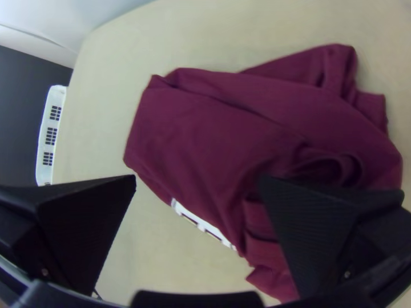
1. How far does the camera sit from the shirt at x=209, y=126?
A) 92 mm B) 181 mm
B)
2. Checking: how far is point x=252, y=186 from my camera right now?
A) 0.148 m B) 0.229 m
A)
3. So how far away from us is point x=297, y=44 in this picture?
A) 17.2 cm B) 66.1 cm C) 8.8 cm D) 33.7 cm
A)
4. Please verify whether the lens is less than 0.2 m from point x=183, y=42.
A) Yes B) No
B)
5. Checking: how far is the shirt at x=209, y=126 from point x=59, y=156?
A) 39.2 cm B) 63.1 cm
B)
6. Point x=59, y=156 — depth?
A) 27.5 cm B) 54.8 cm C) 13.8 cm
B)
